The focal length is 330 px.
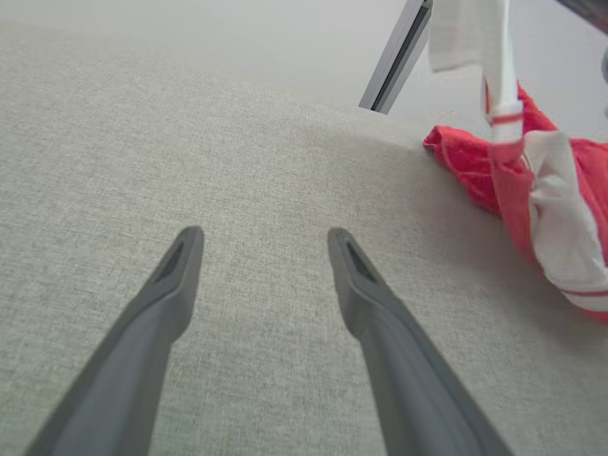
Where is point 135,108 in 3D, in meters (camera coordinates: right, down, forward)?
(-0.131, -0.093, 0.243)

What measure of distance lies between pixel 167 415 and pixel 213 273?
0.063 metres

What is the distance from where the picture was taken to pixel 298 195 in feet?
0.731

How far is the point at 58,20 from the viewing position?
0.569 metres

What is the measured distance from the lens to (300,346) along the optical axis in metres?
0.150

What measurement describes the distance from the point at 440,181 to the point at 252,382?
0.240 m

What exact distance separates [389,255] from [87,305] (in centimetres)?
16.2

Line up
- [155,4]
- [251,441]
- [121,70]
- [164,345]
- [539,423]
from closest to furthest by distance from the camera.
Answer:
[164,345] → [251,441] → [539,423] → [121,70] → [155,4]

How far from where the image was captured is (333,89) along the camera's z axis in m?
0.688

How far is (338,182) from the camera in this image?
0.250m

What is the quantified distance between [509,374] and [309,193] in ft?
0.489

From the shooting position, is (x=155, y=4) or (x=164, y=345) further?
(x=155, y=4)

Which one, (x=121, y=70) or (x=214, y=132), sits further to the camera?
(x=121, y=70)

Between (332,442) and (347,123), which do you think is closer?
(332,442)

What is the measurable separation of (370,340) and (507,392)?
0.453 ft

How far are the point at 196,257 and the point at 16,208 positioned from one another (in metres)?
0.127

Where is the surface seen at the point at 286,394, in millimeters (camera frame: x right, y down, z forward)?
(-7, 67, 136)

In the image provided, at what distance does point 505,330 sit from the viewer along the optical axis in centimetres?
19.6

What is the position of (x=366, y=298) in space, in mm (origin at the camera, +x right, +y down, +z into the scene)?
(14, 16, 77)

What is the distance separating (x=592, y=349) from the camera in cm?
20.9

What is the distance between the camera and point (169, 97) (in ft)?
0.898

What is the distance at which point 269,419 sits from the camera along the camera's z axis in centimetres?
12.8

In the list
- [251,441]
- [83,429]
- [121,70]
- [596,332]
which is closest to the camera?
[83,429]
